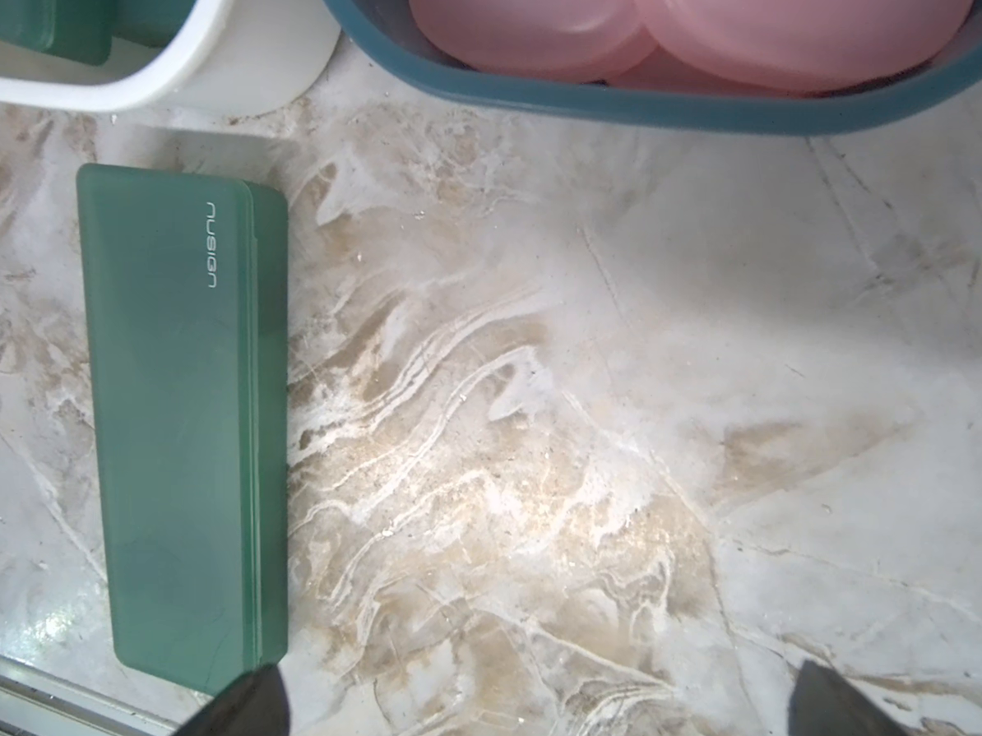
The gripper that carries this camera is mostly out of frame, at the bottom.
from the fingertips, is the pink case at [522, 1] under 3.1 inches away no
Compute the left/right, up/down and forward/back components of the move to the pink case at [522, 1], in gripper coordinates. left: 0.2 inches, up: 4.2 inches, forward: 3.9 inches
